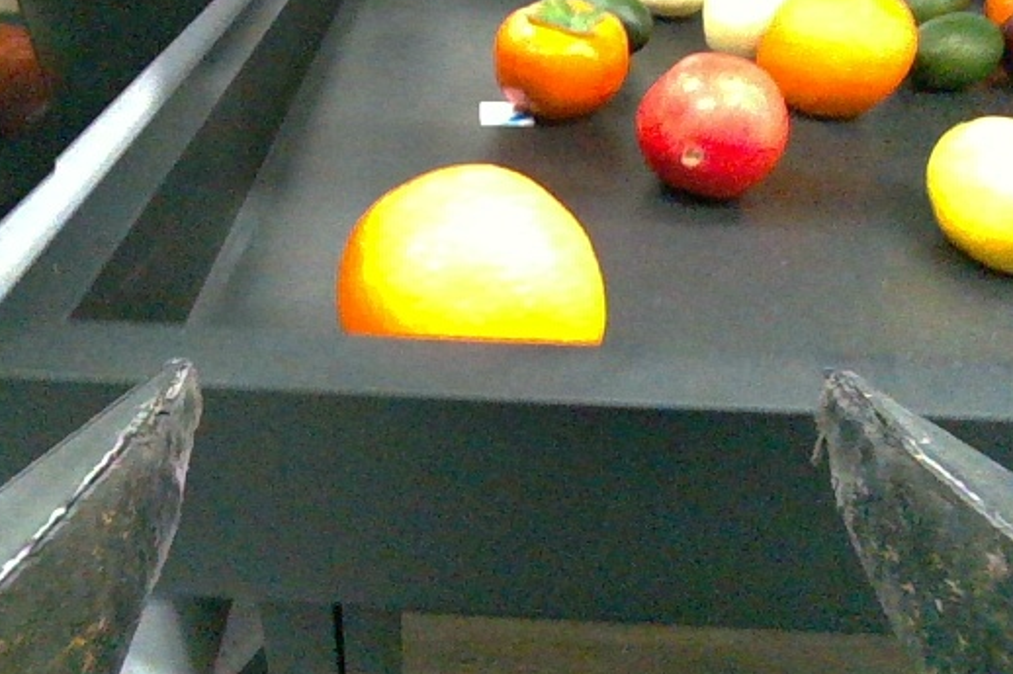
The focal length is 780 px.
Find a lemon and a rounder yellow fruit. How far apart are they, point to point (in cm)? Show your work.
Lemon: pixel (992, 174), depth ≈ 36.1 cm
Rounder yellow fruit: pixel (466, 252), depth ≈ 24.5 cm
Difference in the image plane ≈ 25.3 cm
Depth difference = 36.1 - 24.5 = 11.6 cm
Total distance = sqrt(difference in the image plane^2 + depth difference^2) = sqrt(25.3^2 + 11.6^2) = 27.8 cm
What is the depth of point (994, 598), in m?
0.07
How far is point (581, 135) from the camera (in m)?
0.50
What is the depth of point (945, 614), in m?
0.08
